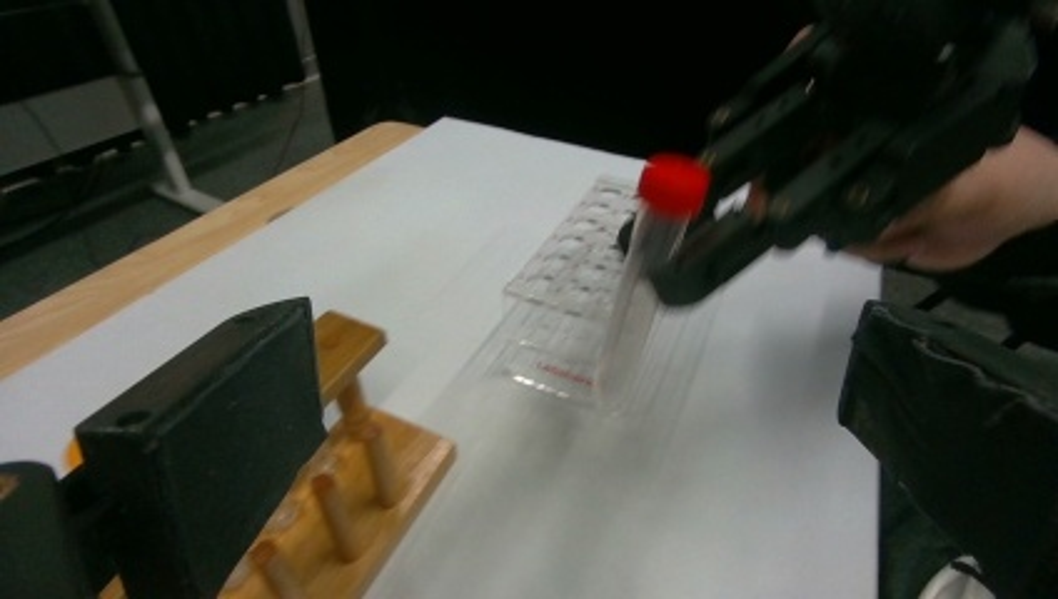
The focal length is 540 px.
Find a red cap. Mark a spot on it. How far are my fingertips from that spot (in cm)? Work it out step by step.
Where the fingertips would meet: at (575, 336), depth ≈ 11.4 cm
Red cap: at (674, 180), depth ≈ 16.7 cm
Ahead = object depth - fingertip depth = 16.7 - 11.4 = 5.3 cm
Right of the fingertips ≈ 3.5 cm
Down from the fingertips ≈ -4.4 cm
Total distance = √(ahead² + right² + down²) = √(5.3² + 3.5² + (-4.4)²) = 7.7 cm
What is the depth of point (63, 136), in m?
1.43
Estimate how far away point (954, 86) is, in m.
0.17
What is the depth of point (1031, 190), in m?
0.21
